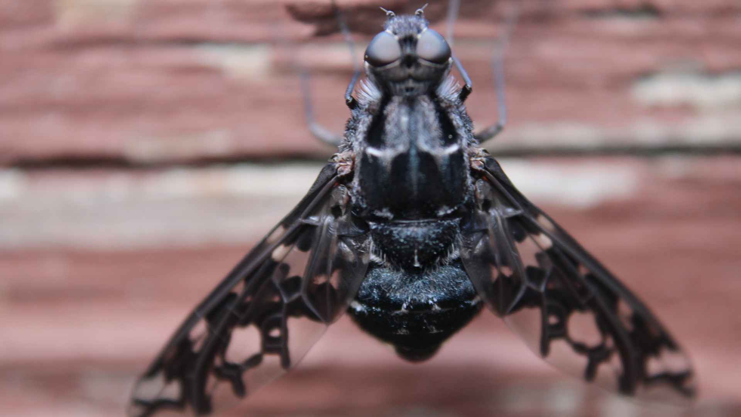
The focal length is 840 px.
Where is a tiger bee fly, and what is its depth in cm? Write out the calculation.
Location: (413, 255)
Opposite edges: (186, 317), (604, 268)
Span in the image = √((604 − 186)² + (317 − 268)²) = 421 px
Physical span ≈ 1.9 cm
Distance from the camera = focal length × physical span / span in the image = 840 × 1.9 / 421 = 3.8 cm
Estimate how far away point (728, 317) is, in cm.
4.8
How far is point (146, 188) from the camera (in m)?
0.04
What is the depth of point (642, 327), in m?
0.04
